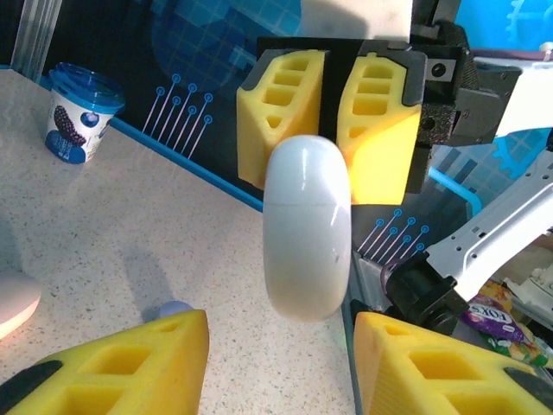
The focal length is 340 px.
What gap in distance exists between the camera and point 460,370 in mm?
63

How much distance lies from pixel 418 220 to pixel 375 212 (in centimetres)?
9.5

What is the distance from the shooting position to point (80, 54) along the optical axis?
2.175ft

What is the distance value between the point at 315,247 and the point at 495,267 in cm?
40.5

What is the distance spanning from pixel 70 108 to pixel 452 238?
51.0 cm

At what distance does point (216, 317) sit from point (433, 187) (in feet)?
1.765

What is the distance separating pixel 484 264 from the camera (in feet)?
1.272

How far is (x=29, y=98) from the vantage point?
0.559 metres

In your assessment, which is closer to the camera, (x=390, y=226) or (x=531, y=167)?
(x=531, y=167)

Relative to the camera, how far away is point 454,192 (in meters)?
0.698

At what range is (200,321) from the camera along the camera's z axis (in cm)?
8.8

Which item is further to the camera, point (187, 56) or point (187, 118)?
point (187, 118)

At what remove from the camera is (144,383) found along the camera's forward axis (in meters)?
0.057

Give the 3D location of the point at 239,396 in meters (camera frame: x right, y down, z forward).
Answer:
(-0.033, 0.171, 0.302)

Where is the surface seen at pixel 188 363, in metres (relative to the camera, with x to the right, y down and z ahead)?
(-0.020, 0.036, 0.077)

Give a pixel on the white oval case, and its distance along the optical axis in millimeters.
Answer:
(307, 229), 78 millimeters

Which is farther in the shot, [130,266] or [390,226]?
[390,226]

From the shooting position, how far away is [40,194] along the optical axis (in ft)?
1.257
